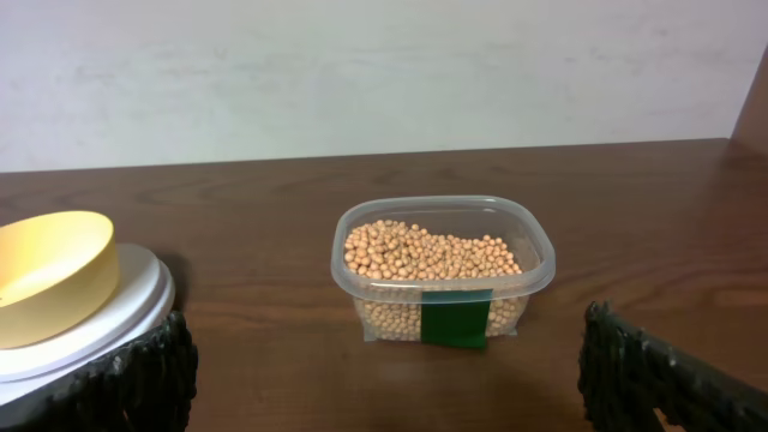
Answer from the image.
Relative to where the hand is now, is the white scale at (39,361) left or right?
left
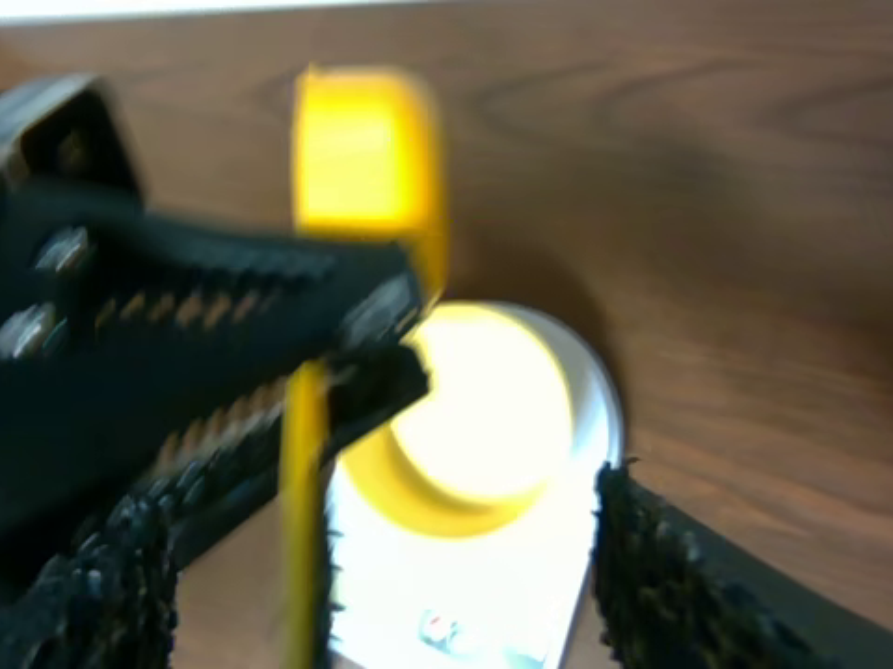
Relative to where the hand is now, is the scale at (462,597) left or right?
right
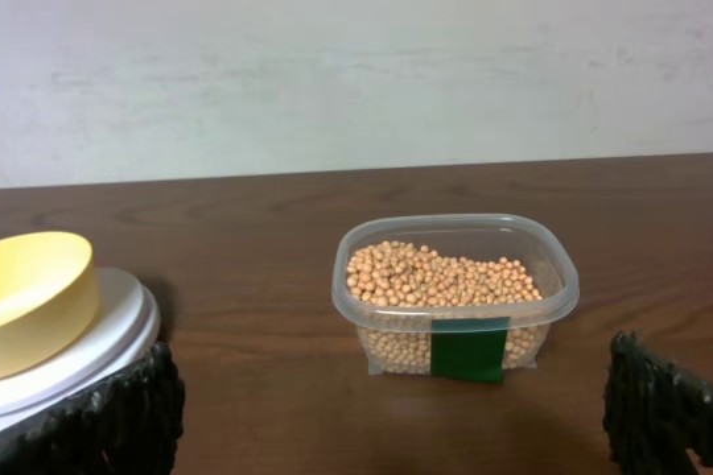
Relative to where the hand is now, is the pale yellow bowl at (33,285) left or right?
left
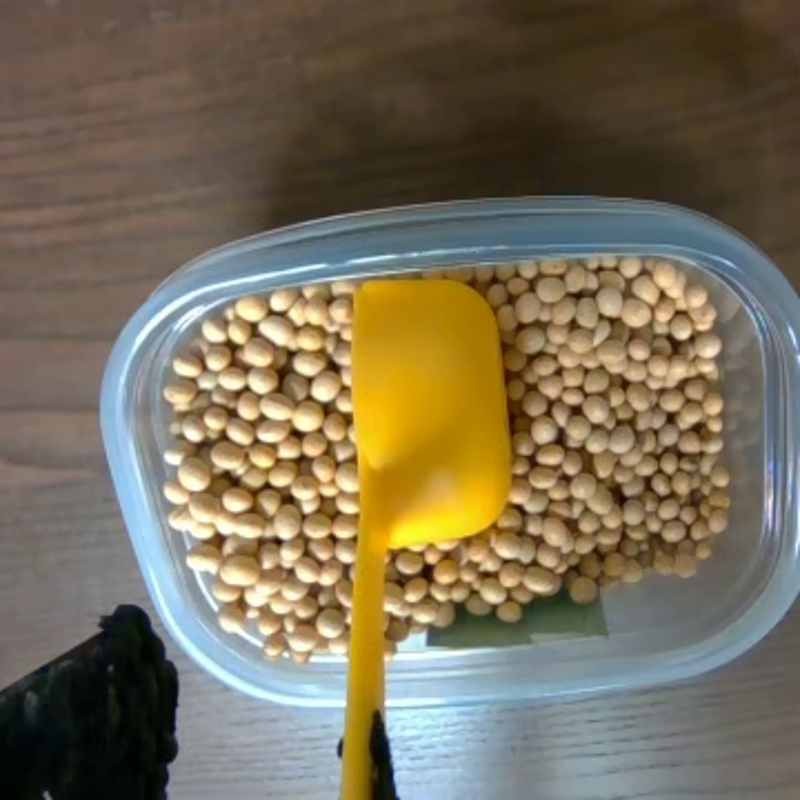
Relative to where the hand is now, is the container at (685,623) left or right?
right
